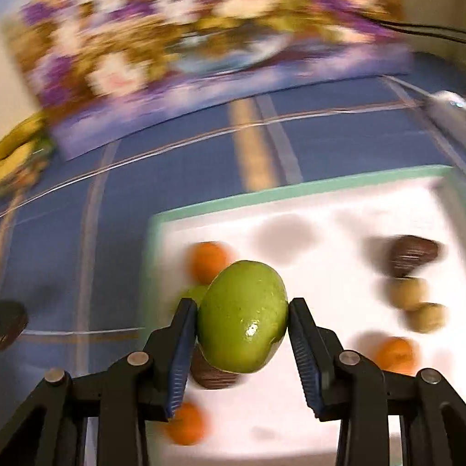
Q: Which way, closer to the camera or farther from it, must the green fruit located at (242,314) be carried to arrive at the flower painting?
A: Farther
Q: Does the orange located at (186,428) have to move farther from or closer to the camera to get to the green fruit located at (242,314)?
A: Closer
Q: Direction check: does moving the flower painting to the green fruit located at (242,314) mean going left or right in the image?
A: Right
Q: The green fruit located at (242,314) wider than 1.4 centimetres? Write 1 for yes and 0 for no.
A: 1
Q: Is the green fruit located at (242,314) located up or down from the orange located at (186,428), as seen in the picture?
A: Up
